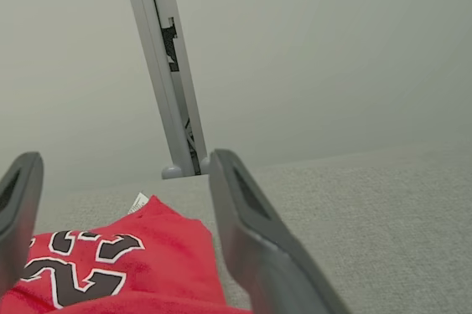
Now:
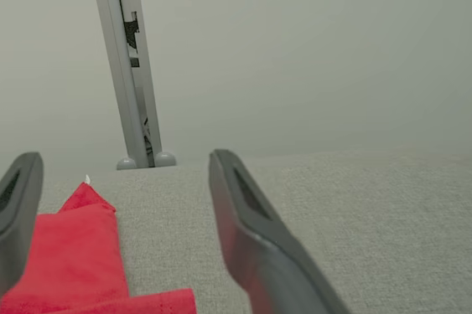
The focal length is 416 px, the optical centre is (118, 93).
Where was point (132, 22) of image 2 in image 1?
[170, 28]
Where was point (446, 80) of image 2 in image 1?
out of view
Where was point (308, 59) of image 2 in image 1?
[358, 52]
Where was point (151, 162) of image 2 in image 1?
[196, 169]
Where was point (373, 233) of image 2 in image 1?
[454, 235]
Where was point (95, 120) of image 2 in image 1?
[138, 130]
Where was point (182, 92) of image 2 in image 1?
[226, 95]
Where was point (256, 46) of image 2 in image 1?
[300, 43]
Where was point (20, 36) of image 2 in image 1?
[59, 51]
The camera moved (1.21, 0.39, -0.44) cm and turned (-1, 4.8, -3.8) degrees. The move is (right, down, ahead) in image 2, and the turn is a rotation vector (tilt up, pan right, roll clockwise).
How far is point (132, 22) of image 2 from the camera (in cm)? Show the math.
In image 1: (170, 28)
Lens distortion: small
Without the rotation = (170, 28) rotated by (1, -4.8, 3.8) degrees = (139, 23)
Shift in x = 139 - 132 = 7 px, too small to triangulate
Estimated depth: about 70.2 cm
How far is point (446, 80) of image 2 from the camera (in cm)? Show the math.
In image 1: out of view, so can't triangulate
Estimated depth: about 65.7 cm
